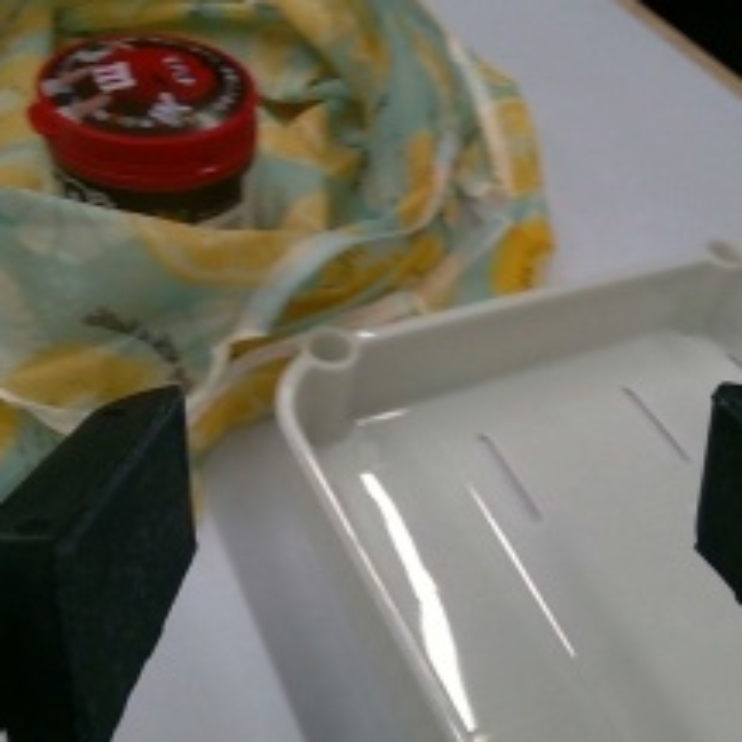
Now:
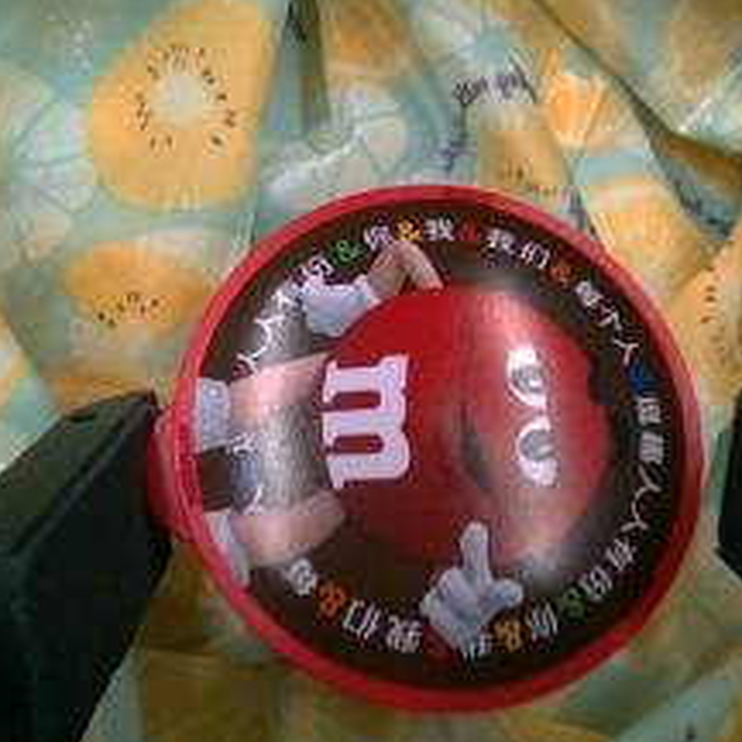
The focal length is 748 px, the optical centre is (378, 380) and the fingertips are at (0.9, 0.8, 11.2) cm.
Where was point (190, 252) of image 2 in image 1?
[25, 159]
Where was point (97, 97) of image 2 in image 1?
out of view
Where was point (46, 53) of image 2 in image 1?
out of view
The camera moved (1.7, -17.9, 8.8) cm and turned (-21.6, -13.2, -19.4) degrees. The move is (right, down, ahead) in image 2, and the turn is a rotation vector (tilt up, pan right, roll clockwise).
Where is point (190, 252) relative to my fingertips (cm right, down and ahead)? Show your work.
In image 1: (25, 159)
Lens distortion: small
Corrected for the turn = (25, 159) rotated by (21.6, 13.2, 19.4) degrees = (317, -271)
Shift in y = -271 - 252 = -523 px
Pixels from centre = -271 - 380 = -651 px
Depth = (focal length * move down - pixels from centre * move ahead) / shift = (748 * (-17.9) - (-651) * 8.8) / (-523) = (-13389.2 - (-5728.8)) / (-523) = -7660.4 / (-523) = 14.6 cm
Right of the camera = (x - centre x) * depth / focal length = (190 - 378) * 14.6 / 748 = -3.7 cm
Down from the camera = (y - centre y) * depth / focal length = (252 - 380) * 14.6 / 748 = -2.5 cm
From the fingertips = (right, down, depth) - fingertips = (-3.7, -2.5, 14.6) - (0.9, 0.8, 11.2) = (-4.6, -3.3, 3.4) cm
Would closing now pinch that exact spot? no
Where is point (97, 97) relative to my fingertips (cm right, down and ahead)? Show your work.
In image 1: out of view, so can't triangulate
Estimated depth ~ 15.9 cm
Right of the camera = (x - centre x) * depth / focal length = (97 - 378) * 15.9 / 748 = -6.0 cm
Down from the camera = (y - centre y) * depth / focal length = (97 - 380) * 15.9 / 748 = -6.0 cm
From the fingertips = (right, down, depth) - fingertips = (-6.0, -6.0, 15.9) - (0.9, 0.8, 11.2) = (-6.9, -6.8, 4.7) cm
Would closing now pinch that exact spot? no
